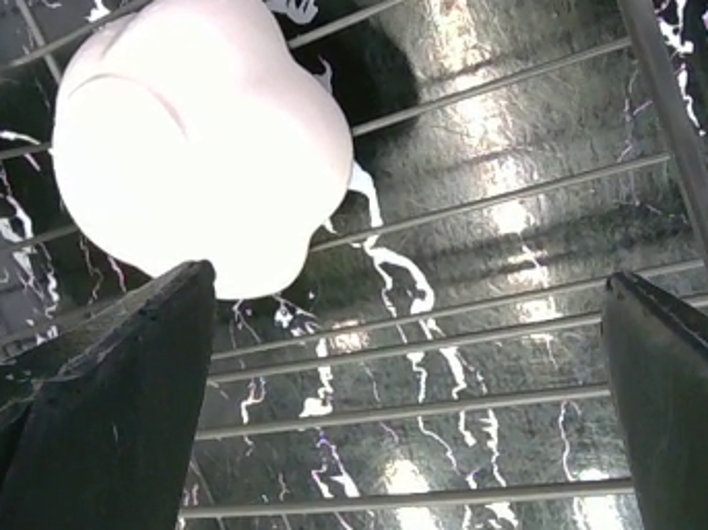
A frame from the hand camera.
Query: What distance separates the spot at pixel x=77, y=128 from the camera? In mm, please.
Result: 220 mm.
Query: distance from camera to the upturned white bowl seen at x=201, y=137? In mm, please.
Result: 211 mm.
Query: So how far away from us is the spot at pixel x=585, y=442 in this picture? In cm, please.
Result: 27.4 cm.
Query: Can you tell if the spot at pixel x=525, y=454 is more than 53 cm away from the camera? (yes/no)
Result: No.
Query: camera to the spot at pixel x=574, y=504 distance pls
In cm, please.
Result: 28.9 cm.
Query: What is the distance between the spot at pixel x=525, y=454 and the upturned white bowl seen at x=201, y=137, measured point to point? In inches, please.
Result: 6.4 in.
